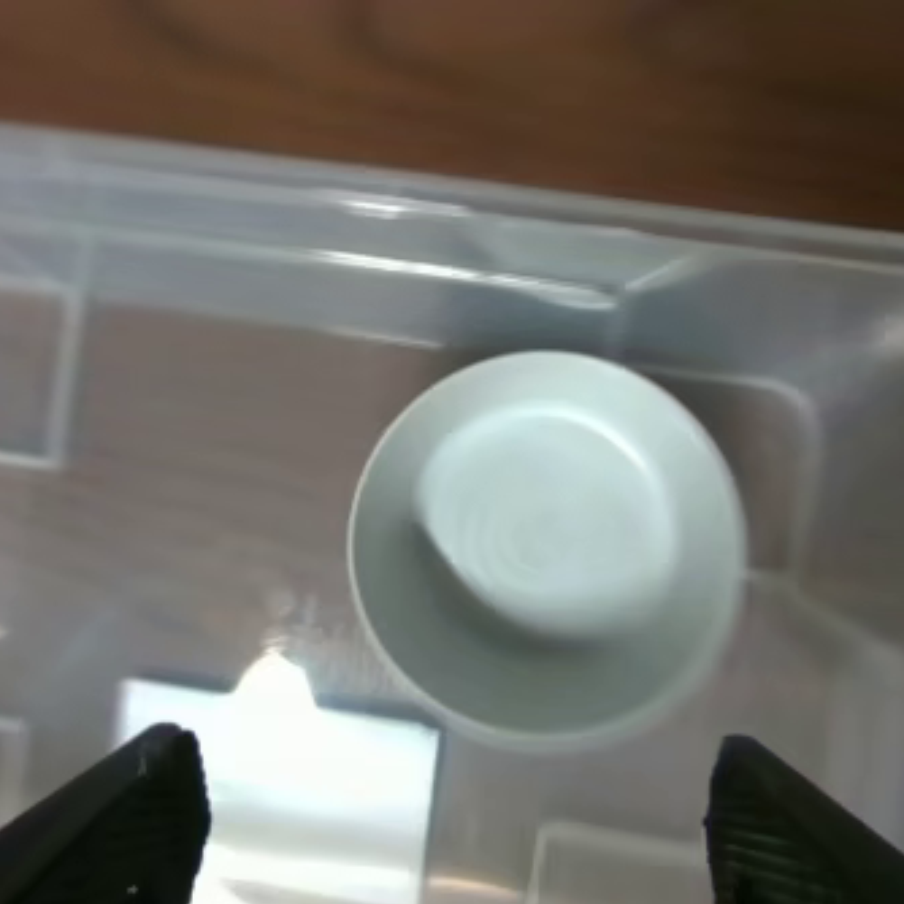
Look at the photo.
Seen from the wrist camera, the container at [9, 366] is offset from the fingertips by 0.17m to the left.
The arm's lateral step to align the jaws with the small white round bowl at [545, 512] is 0.03m to the right.
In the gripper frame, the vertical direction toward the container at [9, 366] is down.
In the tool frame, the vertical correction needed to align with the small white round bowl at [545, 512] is 0.06m down.
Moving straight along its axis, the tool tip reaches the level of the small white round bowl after 0.20m.
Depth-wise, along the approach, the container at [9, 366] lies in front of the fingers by 0.25m.
